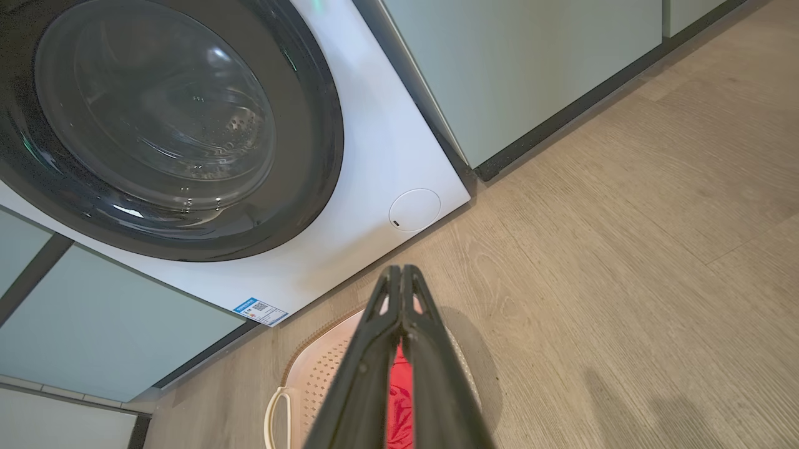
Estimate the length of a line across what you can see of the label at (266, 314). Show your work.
Actual size ≈ 10.7 cm
Opposite edges: (241, 304), (280, 320)
Size in the image = √((280 - 241)² + (320 - 304)²) = 42 px
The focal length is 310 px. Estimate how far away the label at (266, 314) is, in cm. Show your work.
Depth = focal length · actual size / size in the image = 310 · 10.7 / 42 = 79.0 cm
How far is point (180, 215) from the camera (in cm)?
52.9
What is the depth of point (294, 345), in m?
0.756
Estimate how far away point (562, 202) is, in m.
0.581
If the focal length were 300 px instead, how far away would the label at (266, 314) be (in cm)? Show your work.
Depth = focal length · actual size / size in the image = 300 · 10.7 / 42 = 76.4 cm
